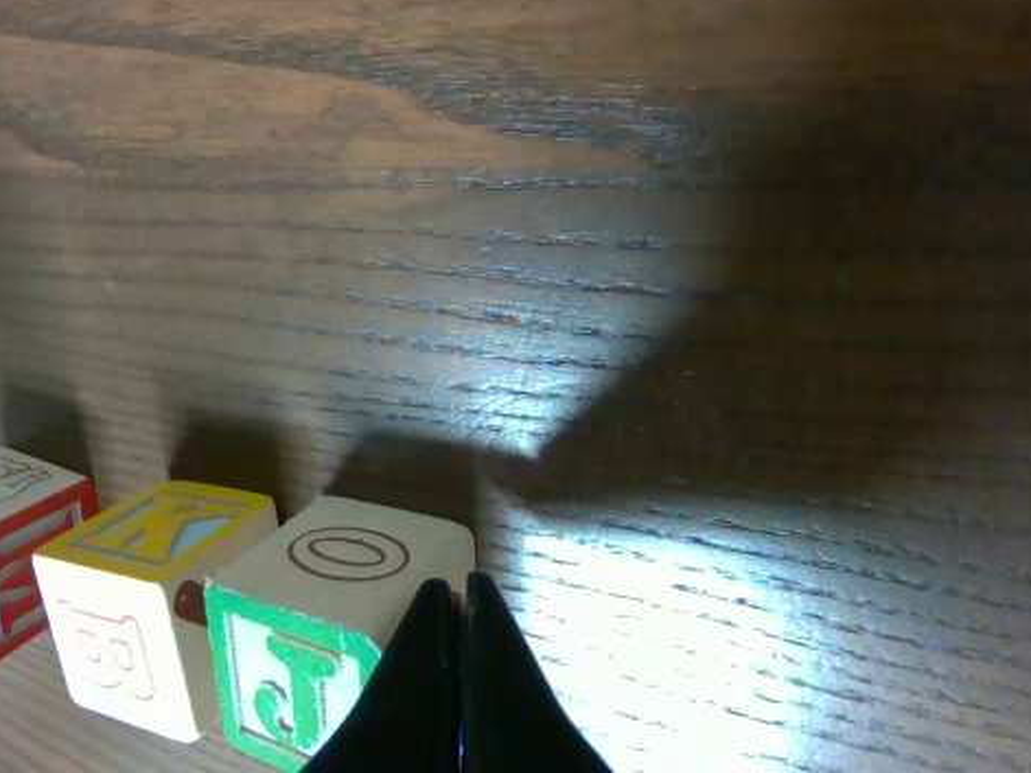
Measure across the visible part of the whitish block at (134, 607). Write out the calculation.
Actual size ~ 4.0 cm
Edge pixels: (102, 712), (174, 482)
Apparent size = sqrt((174 - 102)**2 + (712 - 482)**2) = 241 px
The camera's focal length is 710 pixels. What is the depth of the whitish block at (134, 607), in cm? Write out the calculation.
Distance from the camera = focal length * actual size / apparent size = 710 * 4.0 / 241 = 11.8 cm
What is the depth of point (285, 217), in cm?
11.1
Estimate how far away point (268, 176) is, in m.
0.110
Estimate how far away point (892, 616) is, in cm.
8.9
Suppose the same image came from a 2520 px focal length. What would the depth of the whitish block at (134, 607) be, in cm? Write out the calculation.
Distance from the camera = focal length * actual size / apparent size = 2520 * 4.0 / 241 = 41.8 cm
